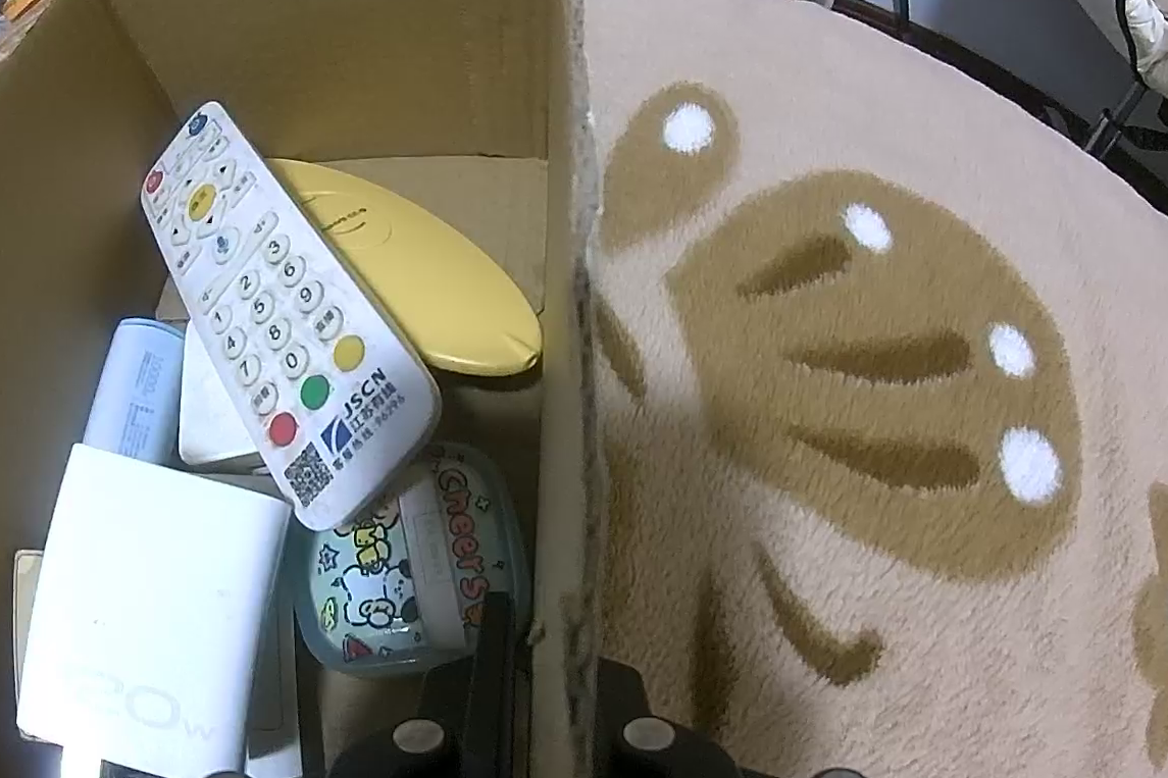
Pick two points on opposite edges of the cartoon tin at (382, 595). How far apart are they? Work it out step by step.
Actual span ≈ 5.9 cm
Edge pixels: (307, 646), (513, 508)
Span in pixels = √((513 − 307)² + (646 − 508)²) = 248 px
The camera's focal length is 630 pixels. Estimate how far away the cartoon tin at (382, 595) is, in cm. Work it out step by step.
Depth = focal length × actual span ÷ span in pixels = 630 × 5.9 ÷ 248 = 15.0 cm
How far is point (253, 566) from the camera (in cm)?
11.8
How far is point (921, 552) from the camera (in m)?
0.162
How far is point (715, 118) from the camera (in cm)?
22.7
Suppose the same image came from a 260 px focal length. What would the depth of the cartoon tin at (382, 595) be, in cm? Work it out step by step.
Depth = focal length × actual span ÷ span in pixels = 260 × 5.9 ÷ 248 = 6.2 cm
